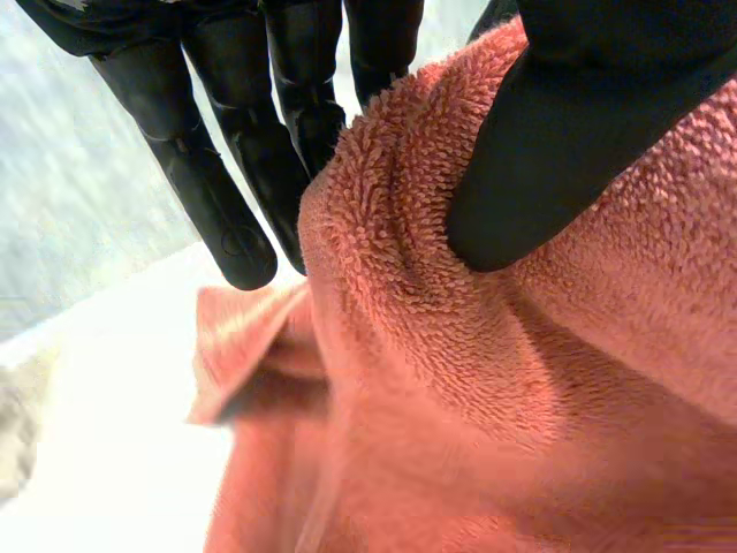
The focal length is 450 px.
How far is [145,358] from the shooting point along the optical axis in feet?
1.301

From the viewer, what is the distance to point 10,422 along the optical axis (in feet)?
1.088

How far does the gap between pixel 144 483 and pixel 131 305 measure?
0.309 m

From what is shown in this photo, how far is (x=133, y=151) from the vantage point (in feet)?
1.952

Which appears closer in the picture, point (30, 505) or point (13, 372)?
point (30, 505)

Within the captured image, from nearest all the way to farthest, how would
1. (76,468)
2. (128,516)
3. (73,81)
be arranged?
(128,516)
(76,468)
(73,81)

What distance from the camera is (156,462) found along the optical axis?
27.7cm

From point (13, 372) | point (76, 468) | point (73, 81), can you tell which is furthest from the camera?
point (73, 81)

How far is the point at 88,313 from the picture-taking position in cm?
55.0

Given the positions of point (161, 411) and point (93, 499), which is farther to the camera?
point (161, 411)

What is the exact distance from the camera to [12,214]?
53.4 cm

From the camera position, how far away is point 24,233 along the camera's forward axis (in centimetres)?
54.5

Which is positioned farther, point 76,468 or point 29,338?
point 29,338

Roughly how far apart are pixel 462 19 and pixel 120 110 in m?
0.659

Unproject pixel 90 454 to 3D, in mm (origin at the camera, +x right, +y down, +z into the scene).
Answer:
(-188, 117, 301)

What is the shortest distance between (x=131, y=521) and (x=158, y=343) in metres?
0.197

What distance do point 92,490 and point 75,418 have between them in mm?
94

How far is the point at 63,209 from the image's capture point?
1.848 feet

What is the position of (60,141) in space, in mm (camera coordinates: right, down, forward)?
(-377, -170, 546)

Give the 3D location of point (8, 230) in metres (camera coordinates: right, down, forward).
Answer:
(-0.431, -0.059, 0.535)

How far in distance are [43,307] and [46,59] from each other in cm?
29.9

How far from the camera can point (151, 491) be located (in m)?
0.258

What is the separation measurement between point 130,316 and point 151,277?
0.113 metres
